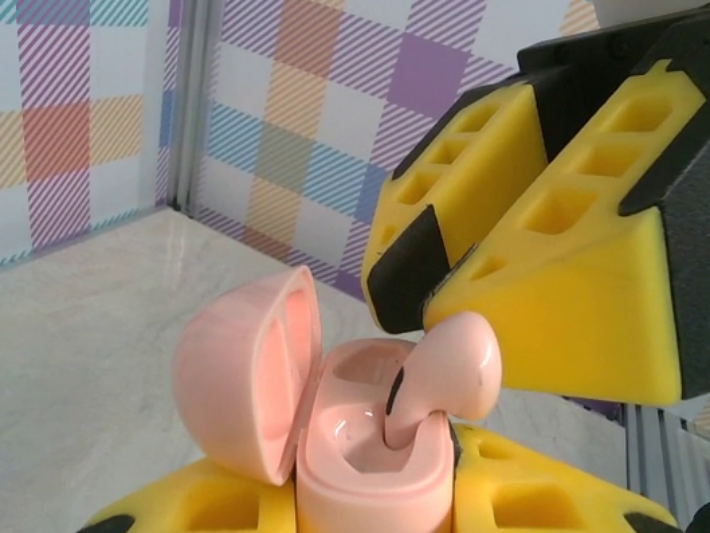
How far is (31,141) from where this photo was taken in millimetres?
609

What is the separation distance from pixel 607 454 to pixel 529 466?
0.60 metres

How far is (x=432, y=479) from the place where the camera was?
6.1 centimetres

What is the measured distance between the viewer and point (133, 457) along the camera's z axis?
44.3cm

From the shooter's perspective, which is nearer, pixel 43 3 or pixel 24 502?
pixel 24 502

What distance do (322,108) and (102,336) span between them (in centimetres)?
40.8

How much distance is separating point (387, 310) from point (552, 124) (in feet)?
0.20

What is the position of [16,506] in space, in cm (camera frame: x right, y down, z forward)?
(-24.4, 17.4, 38.8)

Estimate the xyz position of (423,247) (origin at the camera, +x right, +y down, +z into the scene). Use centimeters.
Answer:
(1.4, -0.4, 11.0)

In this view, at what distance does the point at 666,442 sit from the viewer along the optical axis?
2.051ft

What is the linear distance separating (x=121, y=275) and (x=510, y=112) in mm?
620

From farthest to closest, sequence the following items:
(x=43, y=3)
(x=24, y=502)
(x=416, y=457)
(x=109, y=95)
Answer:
1. (x=109, y=95)
2. (x=43, y=3)
3. (x=24, y=502)
4. (x=416, y=457)

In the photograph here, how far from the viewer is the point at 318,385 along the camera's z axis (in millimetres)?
82

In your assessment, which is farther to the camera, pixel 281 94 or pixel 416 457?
pixel 281 94

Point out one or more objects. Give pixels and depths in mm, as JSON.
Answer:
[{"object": "pink earbud", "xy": [451, 365], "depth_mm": 71}]

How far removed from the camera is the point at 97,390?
0.49 meters

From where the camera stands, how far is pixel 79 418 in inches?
18.25

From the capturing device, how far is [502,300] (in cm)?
8.1
